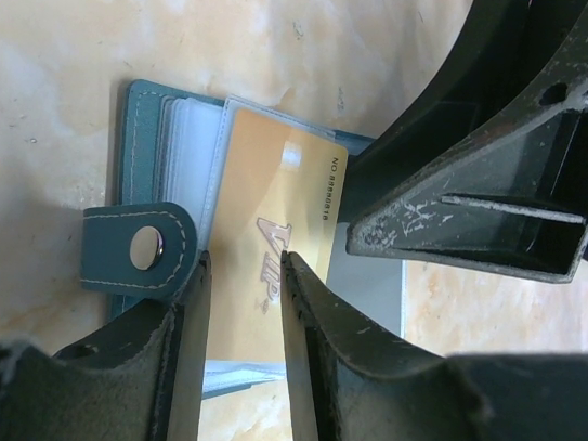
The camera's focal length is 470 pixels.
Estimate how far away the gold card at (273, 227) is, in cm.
16.8
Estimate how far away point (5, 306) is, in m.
0.12
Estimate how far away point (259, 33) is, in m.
0.18
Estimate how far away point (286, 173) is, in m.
0.17
